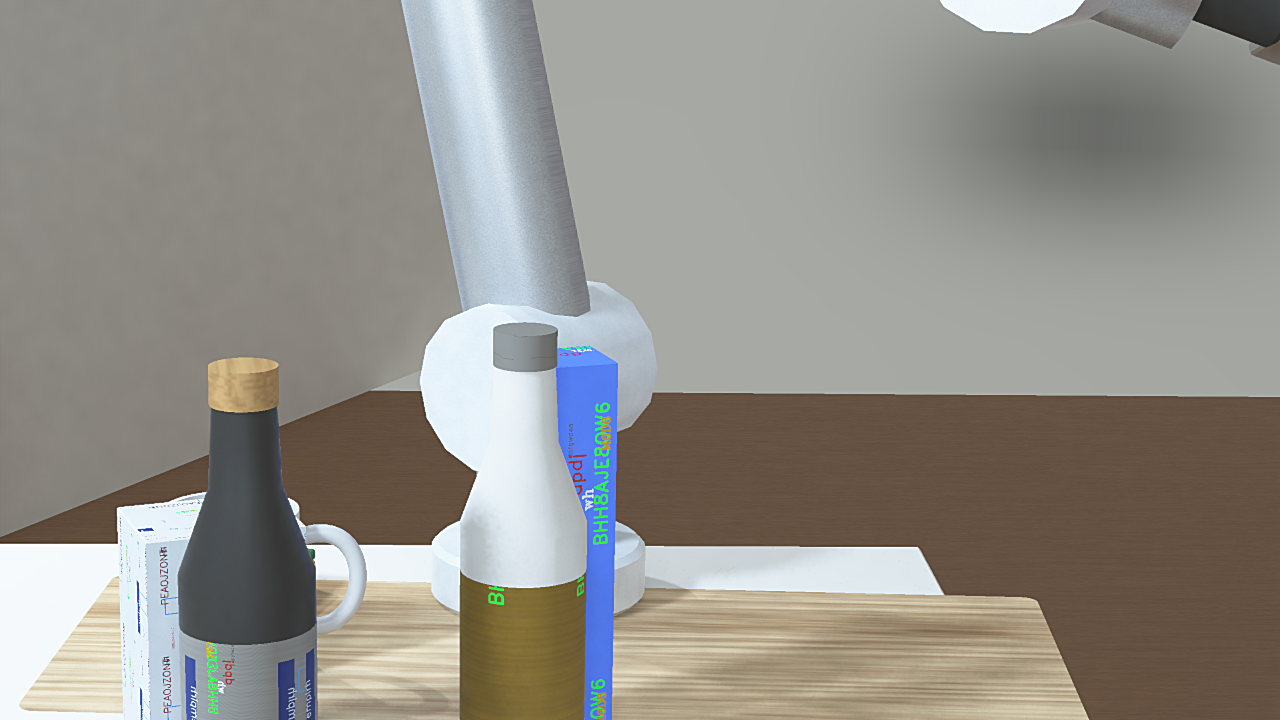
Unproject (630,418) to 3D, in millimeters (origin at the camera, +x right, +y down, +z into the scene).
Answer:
(-6, 35, 1446)

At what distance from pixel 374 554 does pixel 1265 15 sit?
692 millimetres

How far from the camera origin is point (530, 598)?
1.111m

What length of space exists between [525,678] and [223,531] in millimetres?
173

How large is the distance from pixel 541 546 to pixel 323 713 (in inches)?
8.58

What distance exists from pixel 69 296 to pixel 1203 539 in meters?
2.318

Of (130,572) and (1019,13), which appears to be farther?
(130,572)

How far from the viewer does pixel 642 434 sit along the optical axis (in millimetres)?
5523

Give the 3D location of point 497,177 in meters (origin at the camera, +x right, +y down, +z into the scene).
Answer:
(-0.082, -0.105, 1.374)

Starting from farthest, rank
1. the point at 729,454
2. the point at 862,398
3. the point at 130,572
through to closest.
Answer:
the point at 862,398 → the point at 729,454 → the point at 130,572

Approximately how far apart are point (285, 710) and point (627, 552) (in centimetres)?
41.1

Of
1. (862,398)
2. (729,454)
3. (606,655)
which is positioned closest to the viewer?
(606,655)

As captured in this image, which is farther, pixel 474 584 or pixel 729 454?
pixel 729 454

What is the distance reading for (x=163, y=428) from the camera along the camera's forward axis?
201.50 inches

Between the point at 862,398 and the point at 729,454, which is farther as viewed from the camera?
the point at 862,398

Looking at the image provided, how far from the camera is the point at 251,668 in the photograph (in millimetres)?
1030

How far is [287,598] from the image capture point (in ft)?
3.383

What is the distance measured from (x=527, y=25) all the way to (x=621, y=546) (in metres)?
0.313

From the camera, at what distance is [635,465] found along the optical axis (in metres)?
5.263

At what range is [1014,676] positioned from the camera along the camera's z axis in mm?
1332

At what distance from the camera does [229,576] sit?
1.023m

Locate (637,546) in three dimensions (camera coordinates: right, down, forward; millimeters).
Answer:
(-2, 112, 1436)

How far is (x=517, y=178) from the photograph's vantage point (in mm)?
1376
